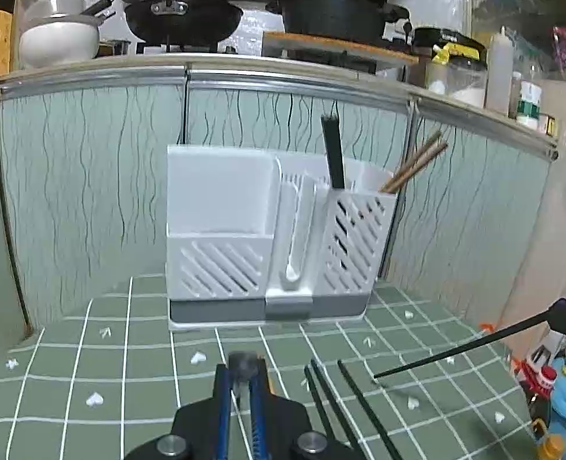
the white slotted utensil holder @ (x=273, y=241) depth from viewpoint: 35.5 cm
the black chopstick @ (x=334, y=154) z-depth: 32.1 cm
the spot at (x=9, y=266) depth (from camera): 71.0 cm
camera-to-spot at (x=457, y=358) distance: 38.5 cm
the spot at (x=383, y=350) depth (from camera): 38.2 cm
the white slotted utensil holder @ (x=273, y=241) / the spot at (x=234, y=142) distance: 38.7 cm
